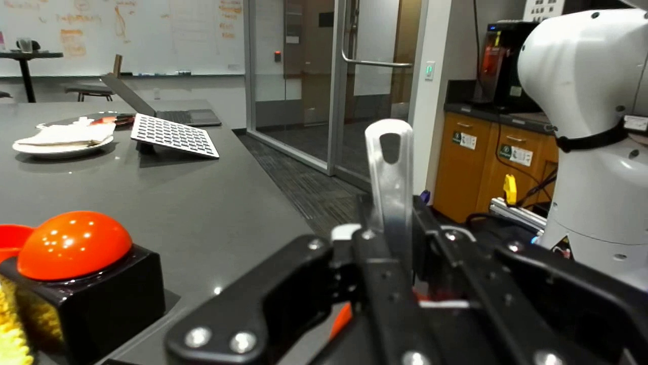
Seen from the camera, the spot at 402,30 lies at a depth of 320 cm.
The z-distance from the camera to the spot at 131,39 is 398 cm.
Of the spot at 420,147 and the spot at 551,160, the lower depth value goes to the spot at 551,160.
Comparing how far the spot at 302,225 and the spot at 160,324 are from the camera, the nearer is the spot at 160,324.
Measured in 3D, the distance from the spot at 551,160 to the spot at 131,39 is 409 cm.
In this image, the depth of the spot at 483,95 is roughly 240 cm.
